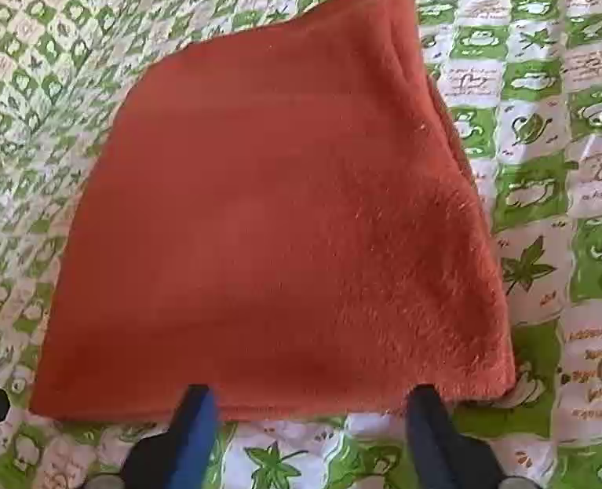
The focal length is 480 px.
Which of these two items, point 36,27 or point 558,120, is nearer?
point 558,120

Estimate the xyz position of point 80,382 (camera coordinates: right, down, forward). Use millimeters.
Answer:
(-108, 66, 213)

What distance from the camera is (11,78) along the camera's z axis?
1.929 ft

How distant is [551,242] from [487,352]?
0.065 m

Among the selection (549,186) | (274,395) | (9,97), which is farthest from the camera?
(9,97)

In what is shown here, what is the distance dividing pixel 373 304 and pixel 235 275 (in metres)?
0.063

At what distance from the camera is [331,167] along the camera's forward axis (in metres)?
0.206

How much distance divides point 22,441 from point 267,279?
190 mm

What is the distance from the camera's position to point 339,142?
0.214m

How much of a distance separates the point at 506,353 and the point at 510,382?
0.011m

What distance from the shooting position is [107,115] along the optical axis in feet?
1.625

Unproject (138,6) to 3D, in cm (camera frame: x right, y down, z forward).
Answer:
(-24.2, -35.8, 63.7)

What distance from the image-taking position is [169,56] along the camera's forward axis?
1.357 feet

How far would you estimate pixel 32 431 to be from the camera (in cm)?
23.9

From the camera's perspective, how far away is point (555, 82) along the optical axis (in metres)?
0.241

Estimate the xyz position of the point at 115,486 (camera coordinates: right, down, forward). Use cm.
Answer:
(-3.4, 4.3, 7.5)

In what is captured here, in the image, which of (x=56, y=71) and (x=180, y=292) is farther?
(x=56, y=71)

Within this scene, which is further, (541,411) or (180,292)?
(180,292)

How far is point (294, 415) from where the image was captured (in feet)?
0.575

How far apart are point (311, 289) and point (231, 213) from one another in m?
0.061

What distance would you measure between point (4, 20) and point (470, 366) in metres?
0.750

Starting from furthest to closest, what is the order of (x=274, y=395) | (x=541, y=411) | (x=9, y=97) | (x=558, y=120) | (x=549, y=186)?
1. (x=9, y=97)
2. (x=558, y=120)
3. (x=549, y=186)
4. (x=274, y=395)
5. (x=541, y=411)

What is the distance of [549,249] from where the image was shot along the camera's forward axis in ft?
0.568
